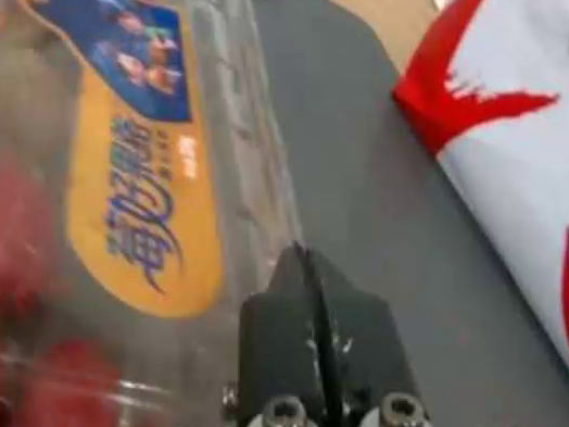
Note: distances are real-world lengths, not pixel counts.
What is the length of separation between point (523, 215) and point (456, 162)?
0.176 feet

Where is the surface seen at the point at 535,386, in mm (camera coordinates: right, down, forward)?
(119, 62, 249)

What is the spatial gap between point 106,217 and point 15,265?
36 millimetres

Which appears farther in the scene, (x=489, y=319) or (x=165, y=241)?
(x=489, y=319)

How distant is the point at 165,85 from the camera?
24.7 centimetres

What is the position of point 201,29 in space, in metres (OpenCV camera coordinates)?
(-0.045, -0.073, 0.291)

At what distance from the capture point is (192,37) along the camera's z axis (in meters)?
0.287

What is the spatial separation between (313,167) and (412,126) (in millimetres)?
127

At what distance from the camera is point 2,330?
0.137 m

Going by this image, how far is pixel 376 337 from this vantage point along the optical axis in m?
0.115

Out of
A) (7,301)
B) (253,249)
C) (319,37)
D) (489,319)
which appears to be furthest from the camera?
(319,37)

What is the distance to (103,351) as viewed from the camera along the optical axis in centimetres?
14.9

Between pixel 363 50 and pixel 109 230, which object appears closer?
pixel 109 230

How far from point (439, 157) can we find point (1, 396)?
27.4 cm

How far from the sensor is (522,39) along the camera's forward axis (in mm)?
274

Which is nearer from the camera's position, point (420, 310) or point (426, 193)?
point (420, 310)

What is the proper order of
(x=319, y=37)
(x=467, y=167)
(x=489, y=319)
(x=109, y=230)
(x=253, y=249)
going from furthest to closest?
(x=319, y=37), (x=467, y=167), (x=489, y=319), (x=253, y=249), (x=109, y=230)

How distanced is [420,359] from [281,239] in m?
0.068

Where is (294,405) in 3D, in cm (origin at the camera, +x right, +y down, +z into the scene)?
(0.2, 2.7, 9.5)

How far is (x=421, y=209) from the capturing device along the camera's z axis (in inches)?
11.67

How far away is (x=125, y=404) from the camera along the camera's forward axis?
0.143m

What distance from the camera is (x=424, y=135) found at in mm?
347

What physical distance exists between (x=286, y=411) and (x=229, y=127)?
172 millimetres
